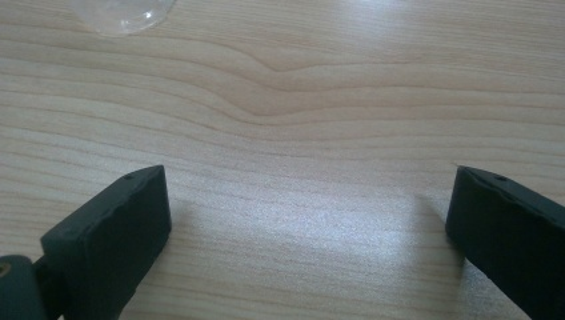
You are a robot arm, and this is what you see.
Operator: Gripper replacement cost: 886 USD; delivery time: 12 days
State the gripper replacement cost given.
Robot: The gripper replacement cost is 886 USD.
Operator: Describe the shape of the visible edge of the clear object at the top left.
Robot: Its visible edge is rounded, like part of a circle.
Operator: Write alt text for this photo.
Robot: Two dark gripper fingers over a pale wood-grain surface, with a clear object partly in view at the top left.
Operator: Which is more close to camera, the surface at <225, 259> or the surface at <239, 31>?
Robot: The surface at <225, 259>.
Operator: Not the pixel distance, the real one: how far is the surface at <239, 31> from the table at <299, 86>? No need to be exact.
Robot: Approximately 4 cm.
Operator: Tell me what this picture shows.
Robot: A light wood-grain tabletop is seen between two dark gripper fingers, with part of a transparent, rounded object at the top edge on the left.
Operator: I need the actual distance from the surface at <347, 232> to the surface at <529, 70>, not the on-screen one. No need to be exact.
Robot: Approximately 11 cm.
